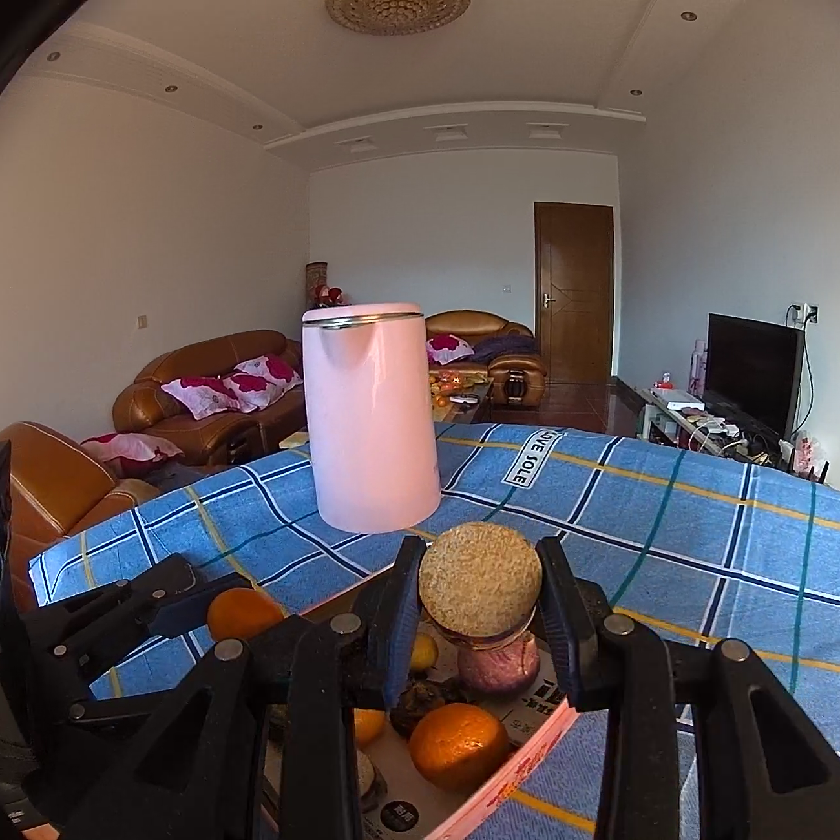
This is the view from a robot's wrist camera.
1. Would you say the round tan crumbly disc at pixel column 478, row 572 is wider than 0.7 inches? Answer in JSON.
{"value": true}
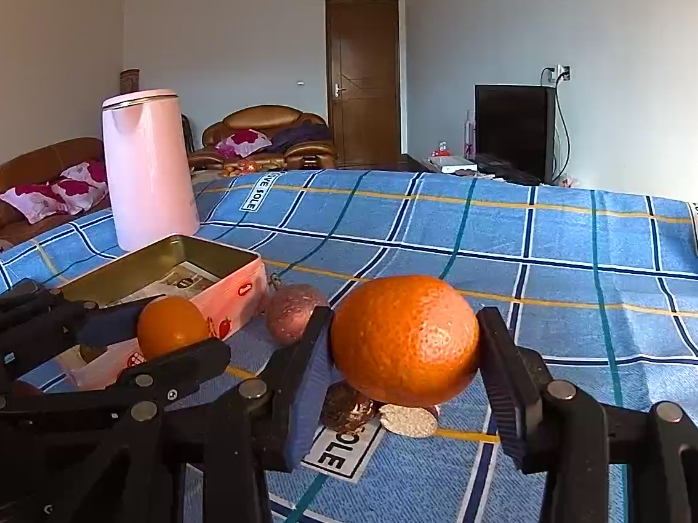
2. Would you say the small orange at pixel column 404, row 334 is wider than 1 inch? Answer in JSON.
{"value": true}
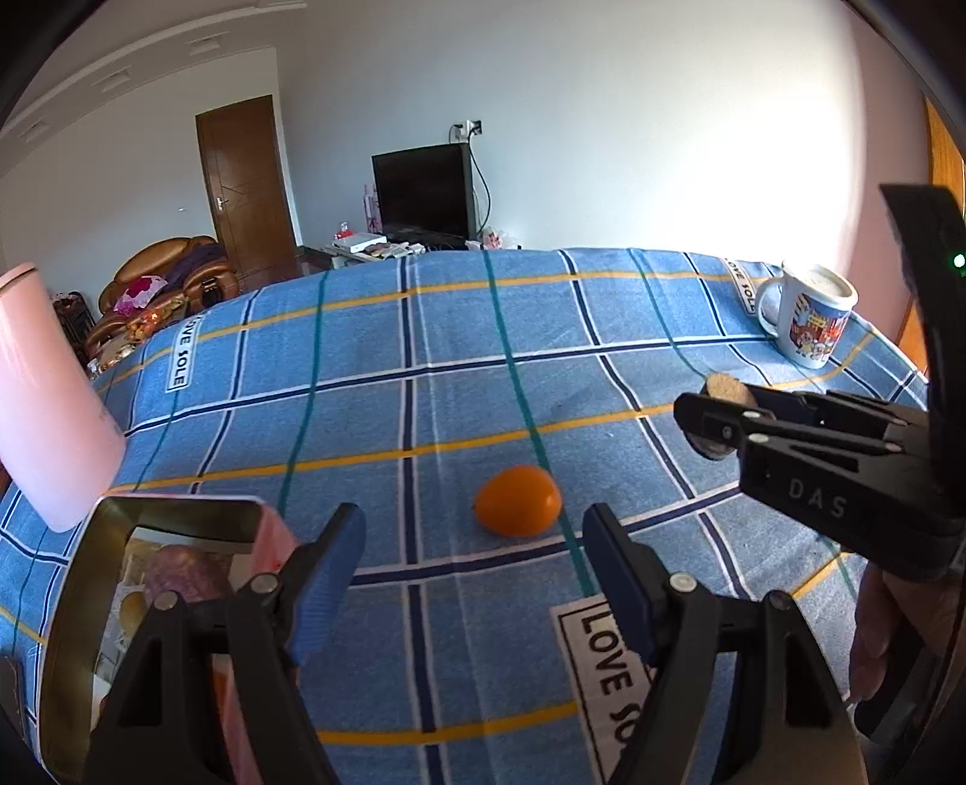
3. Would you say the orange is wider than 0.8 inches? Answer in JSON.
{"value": true}
